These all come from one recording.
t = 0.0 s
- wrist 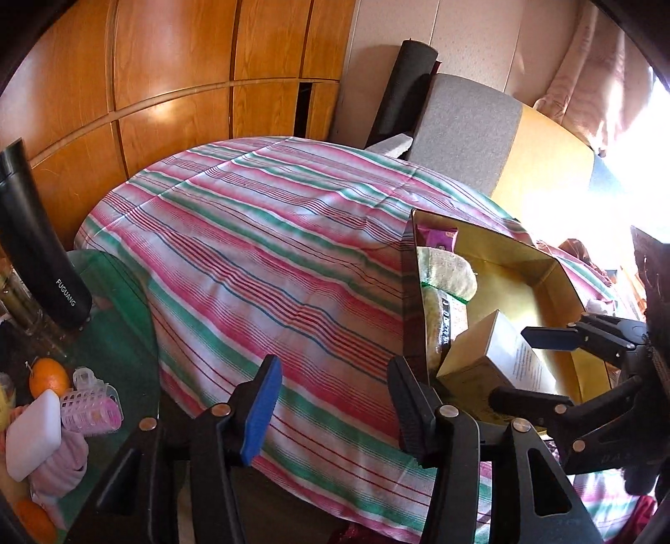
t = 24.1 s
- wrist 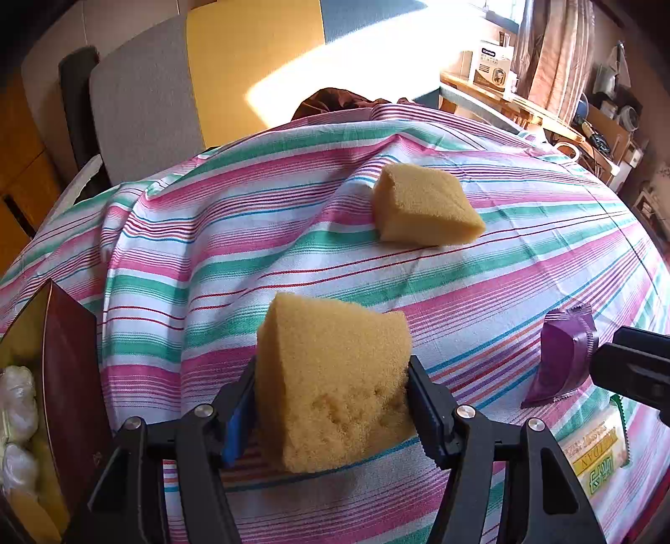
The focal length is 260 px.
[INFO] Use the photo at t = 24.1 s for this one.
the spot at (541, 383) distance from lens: 106 millimetres
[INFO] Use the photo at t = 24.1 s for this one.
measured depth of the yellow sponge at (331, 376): 86 millimetres
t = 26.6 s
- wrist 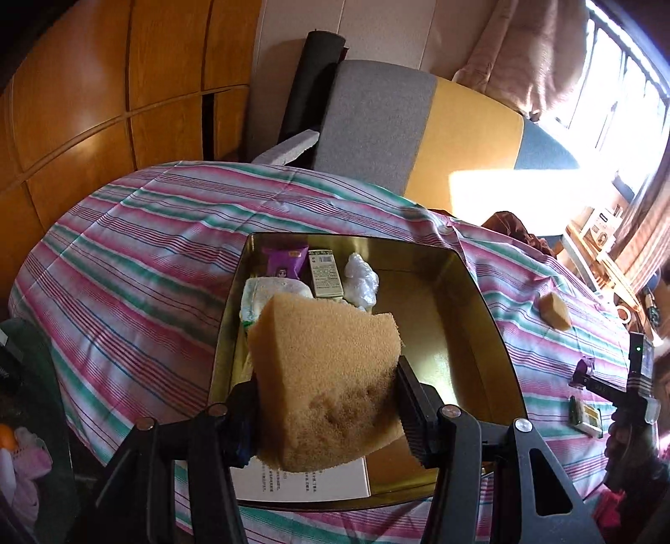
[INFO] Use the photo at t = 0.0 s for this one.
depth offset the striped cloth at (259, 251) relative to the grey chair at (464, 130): -462 millimetres
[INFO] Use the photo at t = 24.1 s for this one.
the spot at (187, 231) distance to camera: 194 millimetres
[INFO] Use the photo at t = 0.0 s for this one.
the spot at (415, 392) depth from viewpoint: 83 millimetres
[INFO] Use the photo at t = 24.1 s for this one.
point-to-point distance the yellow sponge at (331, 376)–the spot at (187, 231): 185 millimetres
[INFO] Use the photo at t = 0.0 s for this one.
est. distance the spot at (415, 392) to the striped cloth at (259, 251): 249 millimetres
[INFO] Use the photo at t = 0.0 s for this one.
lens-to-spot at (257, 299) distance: 240 millimetres
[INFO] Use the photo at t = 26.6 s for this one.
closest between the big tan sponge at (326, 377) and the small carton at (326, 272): the big tan sponge
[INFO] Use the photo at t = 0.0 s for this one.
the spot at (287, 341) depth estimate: 216 millimetres
